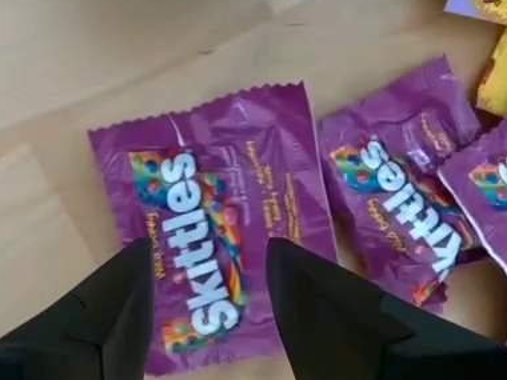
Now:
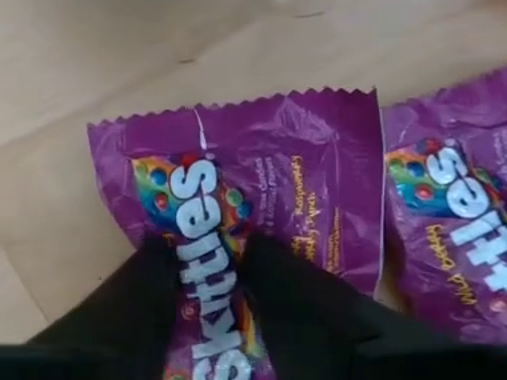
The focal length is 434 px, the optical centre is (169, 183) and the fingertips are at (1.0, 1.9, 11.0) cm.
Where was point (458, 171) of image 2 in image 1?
[382, 157]
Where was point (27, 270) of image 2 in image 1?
[76, 209]
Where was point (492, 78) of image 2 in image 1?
[397, 86]
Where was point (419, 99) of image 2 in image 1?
[350, 107]
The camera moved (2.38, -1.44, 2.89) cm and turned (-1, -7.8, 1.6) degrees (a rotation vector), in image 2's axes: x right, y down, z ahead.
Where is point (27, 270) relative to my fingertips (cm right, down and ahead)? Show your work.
Same point in image 1: (76, 209)
Lens distortion: small
Corrected for the turn = (76, 209) rotated by (1, 7.8, -1.6) degrees = (137, 203)
Shift in x = 137 - 27 = 110 px
Pixels from centre = 137 - 169 = -32 px
Depth = (focal length * move right - pixels from centre * move ahead) / shift = (434 * 2.38 - (-32) * 2.89) / 110 = (1032.92 - (-92.48)) / 110 = 1125.4 / 110 = 10.2 cm
Right of the camera = (x - centre x) * depth / focal length = (27 - 169) * 10.2 / 434 = -3.3 cm
Down from the camera = (y - centre y) * depth / focal length = (270 - 183) * 10.2 / 434 = 2.0 cm
From the fingertips = (right, down, depth) - fingertips = (-3.3, 2.0, 10.2) - (1.0, 1.9, 11.0) = (-4.3, 0.1, -0.8) cm
Between the fingers? maybe
